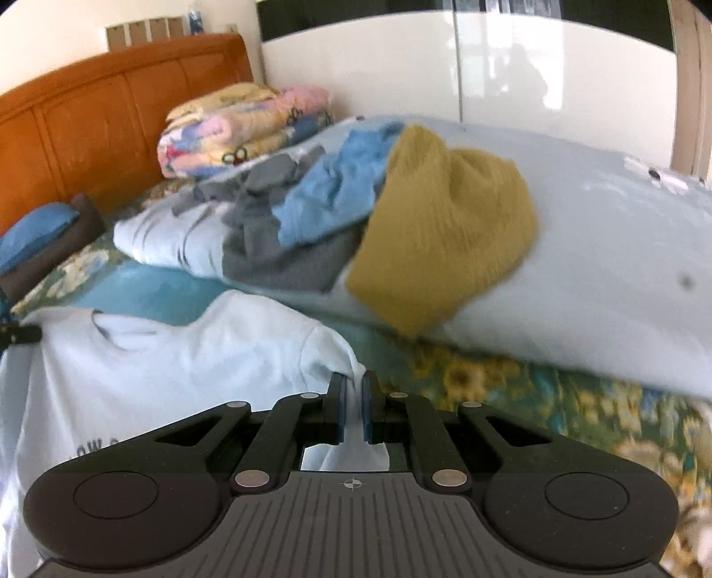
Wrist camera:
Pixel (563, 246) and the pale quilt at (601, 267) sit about 5.4 centimetres from each other.
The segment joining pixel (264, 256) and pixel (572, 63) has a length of 148.5 centimetres.
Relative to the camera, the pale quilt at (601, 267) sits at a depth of 28.3 centimetres.
